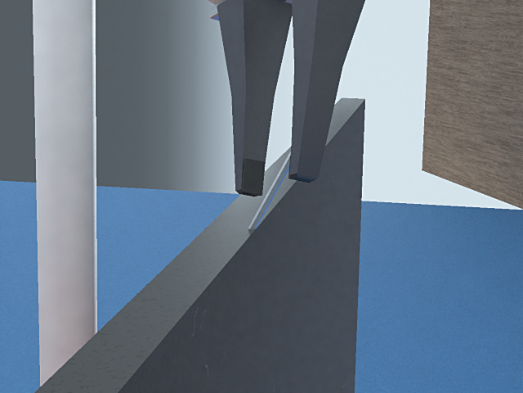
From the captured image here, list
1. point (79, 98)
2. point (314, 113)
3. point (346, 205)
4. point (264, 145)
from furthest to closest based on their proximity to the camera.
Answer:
point (346, 205) > point (79, 98) > point (264, 145) > point (314, 113)

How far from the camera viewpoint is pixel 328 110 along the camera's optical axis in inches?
16.12

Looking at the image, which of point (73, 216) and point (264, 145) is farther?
point (73, 216)

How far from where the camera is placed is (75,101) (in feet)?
2.347

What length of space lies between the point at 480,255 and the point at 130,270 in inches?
54.64

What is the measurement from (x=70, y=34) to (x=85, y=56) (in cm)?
1.8

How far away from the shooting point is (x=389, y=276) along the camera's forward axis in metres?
3.953

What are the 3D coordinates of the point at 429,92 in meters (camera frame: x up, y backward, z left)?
(0.571, -5.952, -0.927)

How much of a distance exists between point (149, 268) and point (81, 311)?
3274 millimetres

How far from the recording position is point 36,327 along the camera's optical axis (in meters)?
3.329

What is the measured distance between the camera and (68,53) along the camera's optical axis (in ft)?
2.318

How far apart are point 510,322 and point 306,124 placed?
125.12 inches

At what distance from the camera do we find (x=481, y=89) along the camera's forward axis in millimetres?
5425

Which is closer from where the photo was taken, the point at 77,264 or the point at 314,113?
the point at 314,113

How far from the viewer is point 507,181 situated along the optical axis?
206.47 inches

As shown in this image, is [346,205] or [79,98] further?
[346,205]

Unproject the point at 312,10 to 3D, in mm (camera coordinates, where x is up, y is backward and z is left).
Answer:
(70, -406, -19)

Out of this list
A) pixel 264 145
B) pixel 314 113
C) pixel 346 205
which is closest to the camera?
pixel 314 113

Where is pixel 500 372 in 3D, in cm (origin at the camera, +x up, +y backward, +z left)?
(-49.1, -302.0, -67.0)

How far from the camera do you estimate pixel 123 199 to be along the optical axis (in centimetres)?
518.8

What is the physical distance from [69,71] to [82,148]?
0.173 feet

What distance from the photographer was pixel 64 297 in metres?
0.744

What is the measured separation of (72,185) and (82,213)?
0.021 m
